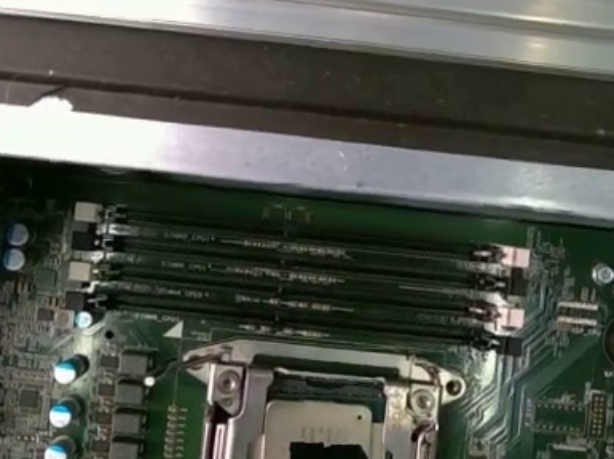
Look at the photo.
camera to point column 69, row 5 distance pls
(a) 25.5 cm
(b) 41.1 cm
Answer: a
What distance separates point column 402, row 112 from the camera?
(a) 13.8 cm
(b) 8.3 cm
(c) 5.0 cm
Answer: b
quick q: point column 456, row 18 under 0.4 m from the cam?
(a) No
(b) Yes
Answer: b
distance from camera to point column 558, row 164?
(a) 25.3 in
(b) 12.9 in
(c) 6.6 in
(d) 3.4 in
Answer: d
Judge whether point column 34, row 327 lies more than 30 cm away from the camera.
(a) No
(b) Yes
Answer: a
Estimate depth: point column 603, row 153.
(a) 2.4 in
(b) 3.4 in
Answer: b
